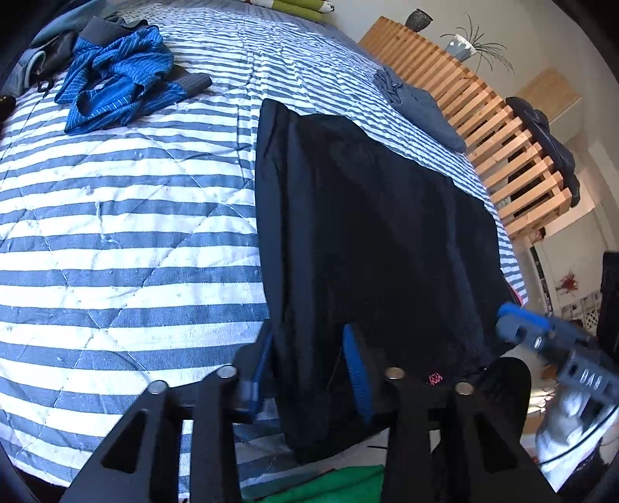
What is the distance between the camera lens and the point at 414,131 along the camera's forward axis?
0.402 metres

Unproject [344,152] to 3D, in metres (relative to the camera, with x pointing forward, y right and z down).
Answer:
(0.202, 0.031, -0.102)

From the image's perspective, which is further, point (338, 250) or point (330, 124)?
point (330, 124)

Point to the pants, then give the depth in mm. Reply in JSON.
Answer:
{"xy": [368, 232], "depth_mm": 171}

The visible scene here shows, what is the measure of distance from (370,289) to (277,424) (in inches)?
3.95

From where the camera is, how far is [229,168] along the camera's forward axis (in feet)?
0.473

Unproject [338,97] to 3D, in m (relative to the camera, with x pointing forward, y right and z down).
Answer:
(0.288, 0.040, -0.243)

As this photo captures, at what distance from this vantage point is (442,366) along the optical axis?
0.162 m

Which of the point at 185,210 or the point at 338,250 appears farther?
the point at 338,250

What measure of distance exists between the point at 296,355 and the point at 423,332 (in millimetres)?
109

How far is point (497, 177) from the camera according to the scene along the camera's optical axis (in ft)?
1.791

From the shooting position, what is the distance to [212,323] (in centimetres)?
10.6

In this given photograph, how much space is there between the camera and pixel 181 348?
95 millimetres

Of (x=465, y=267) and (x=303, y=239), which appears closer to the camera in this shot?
(x=303, y=239)

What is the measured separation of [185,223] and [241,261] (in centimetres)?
3.9

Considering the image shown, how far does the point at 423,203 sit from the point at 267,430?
0.238 metres

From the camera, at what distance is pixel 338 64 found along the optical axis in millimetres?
379

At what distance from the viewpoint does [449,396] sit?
0.061m
